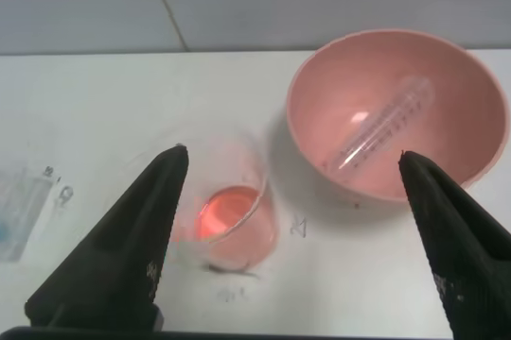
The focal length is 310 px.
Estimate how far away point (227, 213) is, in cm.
27.2
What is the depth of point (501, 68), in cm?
30.7
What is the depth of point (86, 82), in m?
0.374
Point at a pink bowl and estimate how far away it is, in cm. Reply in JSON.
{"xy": [459, 76], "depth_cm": 23.6}
